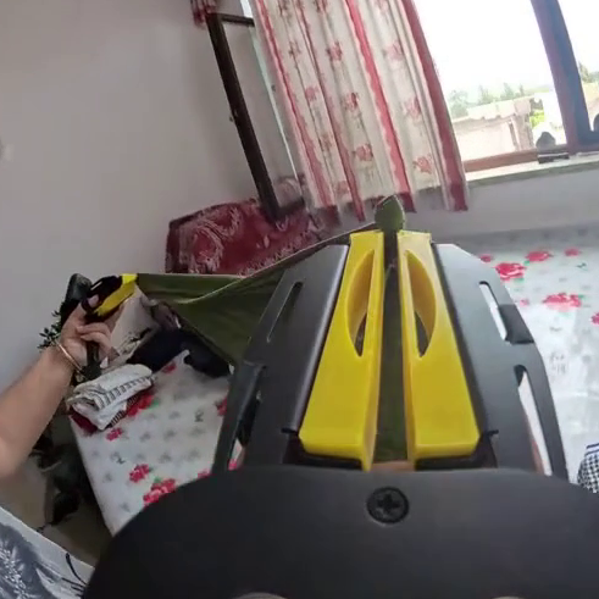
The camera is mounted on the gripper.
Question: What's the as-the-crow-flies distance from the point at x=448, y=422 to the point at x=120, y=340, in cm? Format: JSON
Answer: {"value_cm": 204.2}

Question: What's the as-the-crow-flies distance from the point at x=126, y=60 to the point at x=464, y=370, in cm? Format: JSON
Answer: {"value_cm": 239.3}

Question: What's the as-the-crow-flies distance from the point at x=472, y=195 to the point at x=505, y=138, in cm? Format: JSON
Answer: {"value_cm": 34.4}

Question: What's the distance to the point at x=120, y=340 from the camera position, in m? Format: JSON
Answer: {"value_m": 1.815}

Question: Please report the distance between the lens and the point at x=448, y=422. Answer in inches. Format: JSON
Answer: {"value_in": 2.4}

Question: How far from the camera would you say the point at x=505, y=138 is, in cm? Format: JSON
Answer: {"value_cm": 127.7}

